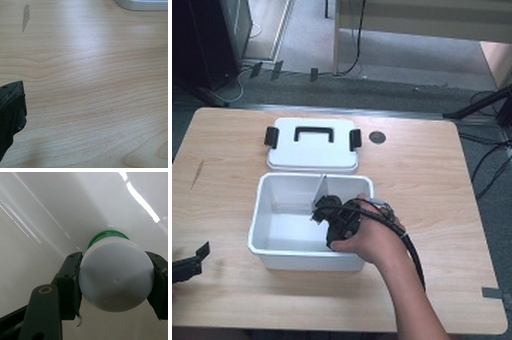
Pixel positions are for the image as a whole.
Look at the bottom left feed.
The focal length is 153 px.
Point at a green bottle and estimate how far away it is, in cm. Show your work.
Position in the image: (115, 276)
Endpoints: (95, 306), (134, 244)
Span in pixels = sqrt((134 - 95)**2 + (306 - 244)**2) = 73 px
Physical span ~ 4.0 cm
Depth = focal length * physical span / span in pixels = 153 * 4.0 / 73 = 8.4 cm
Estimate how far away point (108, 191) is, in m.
0.12
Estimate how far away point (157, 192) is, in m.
0.12
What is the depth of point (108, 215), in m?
0.13
